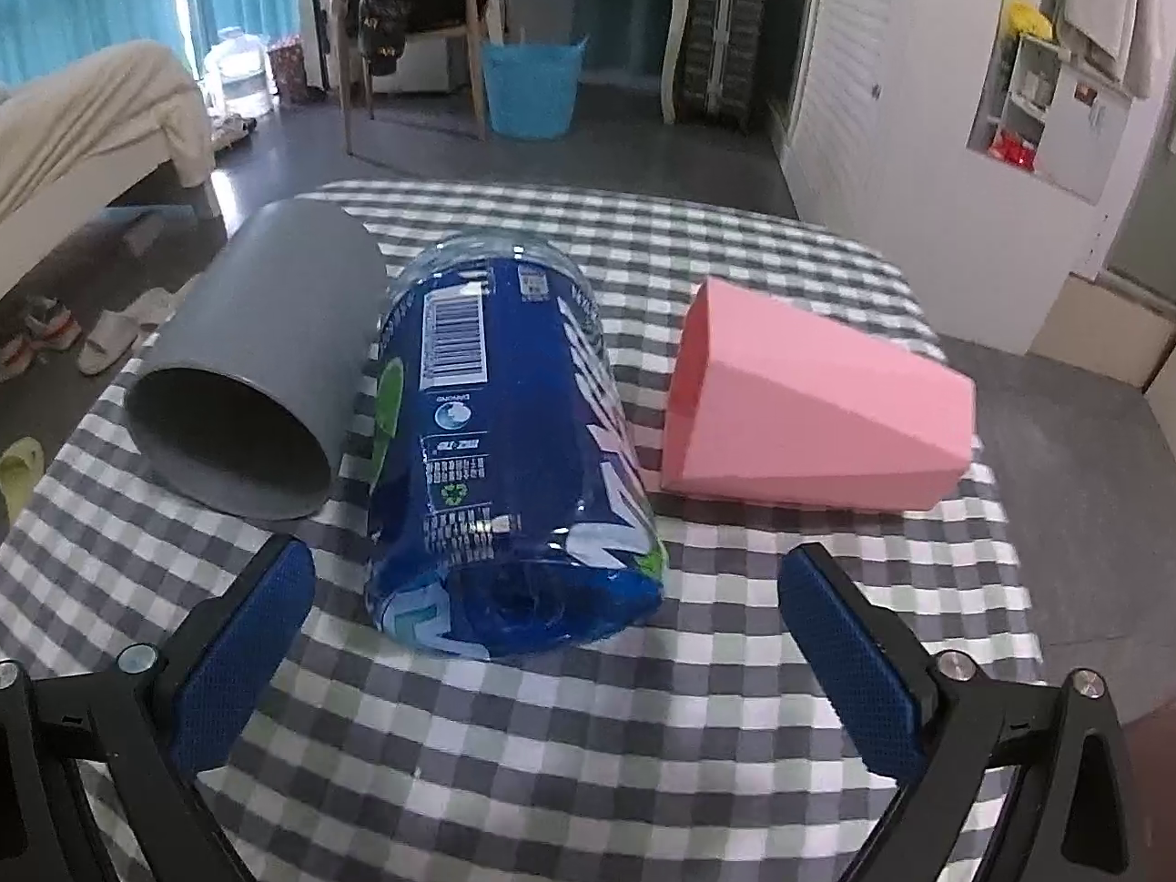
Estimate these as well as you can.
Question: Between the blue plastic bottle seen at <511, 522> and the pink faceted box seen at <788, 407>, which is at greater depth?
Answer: the pink faceted box

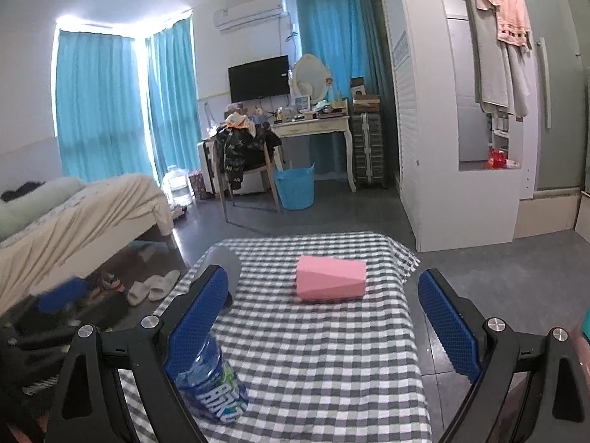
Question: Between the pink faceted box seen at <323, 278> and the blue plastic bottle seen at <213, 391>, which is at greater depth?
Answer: the pink faceted box

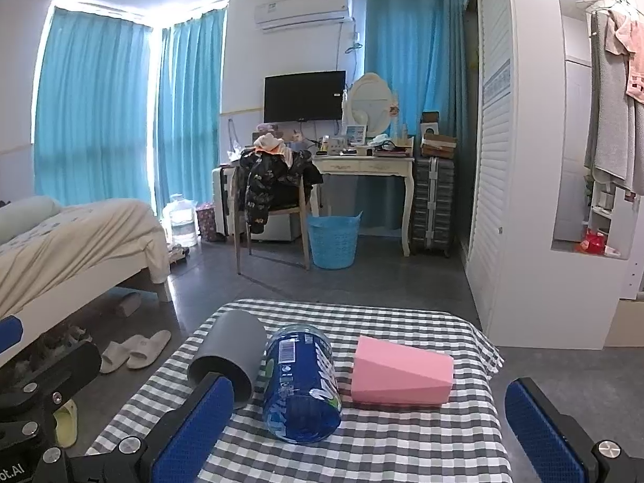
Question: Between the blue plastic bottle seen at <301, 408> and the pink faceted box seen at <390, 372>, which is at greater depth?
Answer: the pink faceted box

